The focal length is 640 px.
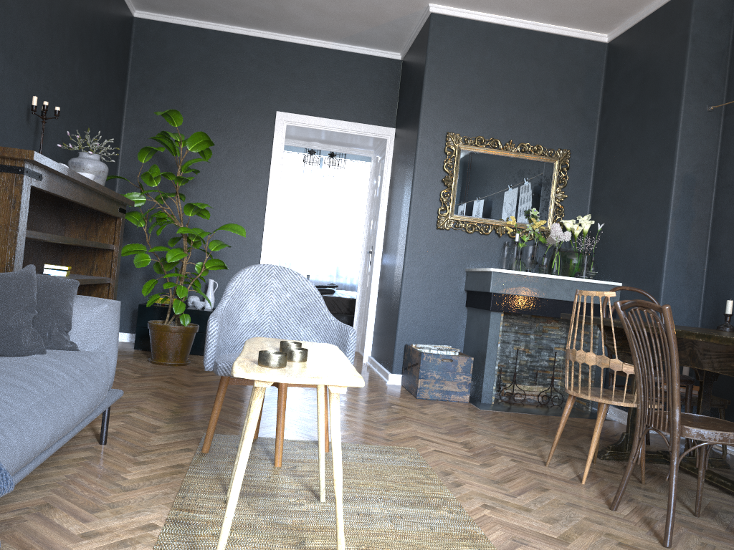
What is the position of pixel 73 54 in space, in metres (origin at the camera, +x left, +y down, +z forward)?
(2.00, -1.57, 4.32)

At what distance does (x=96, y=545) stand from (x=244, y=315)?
50.6 inches

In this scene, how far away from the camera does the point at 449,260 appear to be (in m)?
5.07

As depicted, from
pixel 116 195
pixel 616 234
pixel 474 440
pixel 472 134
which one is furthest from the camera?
pixel 472 134

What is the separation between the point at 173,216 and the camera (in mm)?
4928

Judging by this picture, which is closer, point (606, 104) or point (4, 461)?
point (4, 461)

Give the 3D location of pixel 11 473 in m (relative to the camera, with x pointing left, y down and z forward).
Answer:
(0.80, 0.42, 1.43)

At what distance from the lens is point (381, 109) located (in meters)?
6.12

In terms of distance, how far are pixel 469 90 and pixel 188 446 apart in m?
3.62

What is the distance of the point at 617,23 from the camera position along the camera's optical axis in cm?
496

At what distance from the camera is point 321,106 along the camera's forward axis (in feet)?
19.8

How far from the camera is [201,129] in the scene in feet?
19.3

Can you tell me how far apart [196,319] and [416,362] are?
2005mm

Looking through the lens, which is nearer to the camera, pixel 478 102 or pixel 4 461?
pixel 4 461

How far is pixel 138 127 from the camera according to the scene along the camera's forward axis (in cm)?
579

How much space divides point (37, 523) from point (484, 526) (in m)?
1.38

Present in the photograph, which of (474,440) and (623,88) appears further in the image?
(623,88)

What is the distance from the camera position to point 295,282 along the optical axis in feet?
9.70

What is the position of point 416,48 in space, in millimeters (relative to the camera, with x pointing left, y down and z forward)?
(-427, -2032, 5450)

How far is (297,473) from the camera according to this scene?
2486 millimetres

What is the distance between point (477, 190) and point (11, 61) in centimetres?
328

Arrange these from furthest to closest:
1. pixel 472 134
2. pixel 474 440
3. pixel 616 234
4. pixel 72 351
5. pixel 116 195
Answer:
pixel 472 134 → pixel 616 234 → pixel 116 195 → pixel 474 440 → pixel 72 351

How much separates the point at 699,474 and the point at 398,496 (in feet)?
3.86
